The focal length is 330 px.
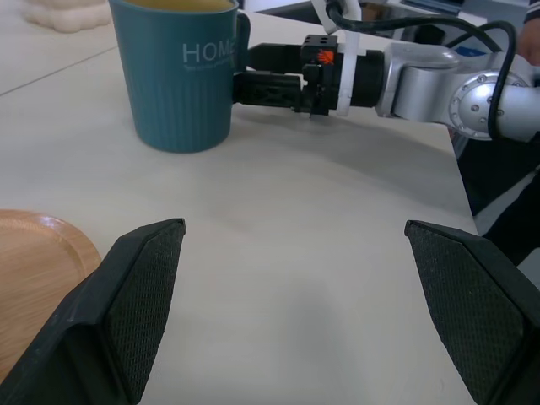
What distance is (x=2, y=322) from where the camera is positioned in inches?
5.61

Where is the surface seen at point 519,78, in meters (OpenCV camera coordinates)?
(0.175, -0.089, 0.231)

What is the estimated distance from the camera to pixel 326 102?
0.272m

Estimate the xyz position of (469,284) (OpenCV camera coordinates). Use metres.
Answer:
(0.044, 0.018, 0.072)

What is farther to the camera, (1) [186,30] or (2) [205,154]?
(2) [205,154]

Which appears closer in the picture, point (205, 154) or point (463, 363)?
point (463, 363)

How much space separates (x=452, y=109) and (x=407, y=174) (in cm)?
5.9

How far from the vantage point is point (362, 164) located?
27.6 cm

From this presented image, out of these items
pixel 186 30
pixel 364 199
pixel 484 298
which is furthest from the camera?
pixel 364 199

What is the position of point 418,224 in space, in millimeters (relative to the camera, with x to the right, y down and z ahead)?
(45, 6, 99)

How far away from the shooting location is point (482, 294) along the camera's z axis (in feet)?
0.225

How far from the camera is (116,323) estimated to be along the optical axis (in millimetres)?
61

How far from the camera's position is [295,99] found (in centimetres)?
26.9

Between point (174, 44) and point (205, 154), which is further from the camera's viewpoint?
point (205, 154)

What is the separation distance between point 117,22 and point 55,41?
298mm

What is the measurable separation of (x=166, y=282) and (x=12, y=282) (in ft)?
0.393

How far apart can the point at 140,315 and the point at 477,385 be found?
71mm

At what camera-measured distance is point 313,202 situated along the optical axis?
0.765 feet

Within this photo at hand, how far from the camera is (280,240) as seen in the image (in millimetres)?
201

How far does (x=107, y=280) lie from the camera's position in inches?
2.53

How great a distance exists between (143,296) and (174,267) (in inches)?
0.93

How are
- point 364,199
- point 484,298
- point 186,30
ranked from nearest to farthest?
point 484,298 < point 186,30 < point 364,199

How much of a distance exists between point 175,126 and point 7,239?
0.396 ft
